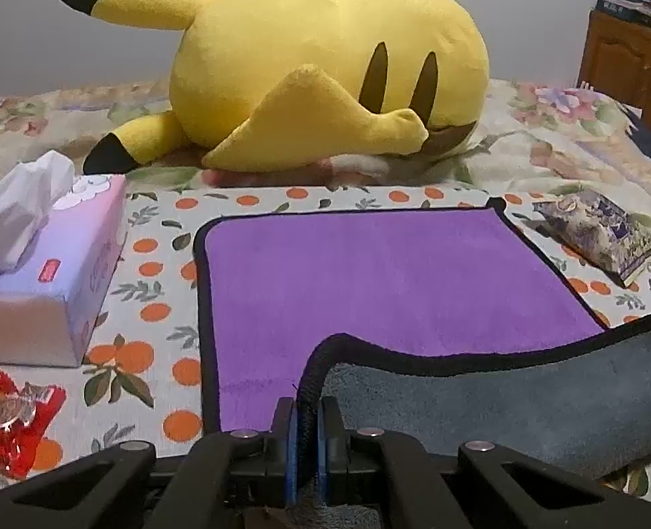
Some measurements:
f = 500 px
the red wrapper at (1,416) observed depth ... 9 inches
far object the purple towel at (388,271) vs the tissue box at (38,278) ... the purple towel
the yellow plush toy at (307,76) distance to camera ... 17 inches
pixel (158,420) compared to pixel (218,478), nearer ... pixel (218,478)
line length the tissue box at (38,278) to the yellow plush toy at (307,76) ... 12 inches
estimated depth of pixel (573,486) ... 3 inches
distance from camera to pixel (131,302) ... 13 inches
nearer to lens (pixel (396,52) / pixel (418,239)) ... pixel (418,239)
